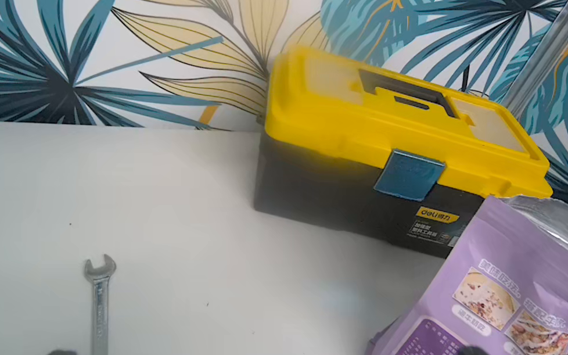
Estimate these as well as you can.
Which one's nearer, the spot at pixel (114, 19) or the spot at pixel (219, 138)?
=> the spot at pixel (114, 19)
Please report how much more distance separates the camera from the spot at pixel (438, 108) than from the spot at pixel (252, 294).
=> approx. 2.7 in
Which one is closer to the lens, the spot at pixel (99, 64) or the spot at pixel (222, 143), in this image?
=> the spot at pixel (99, 64)
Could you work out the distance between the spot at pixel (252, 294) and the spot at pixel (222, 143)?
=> approx. 10.1 in
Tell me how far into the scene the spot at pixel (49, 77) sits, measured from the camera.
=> approx. 20.0 in
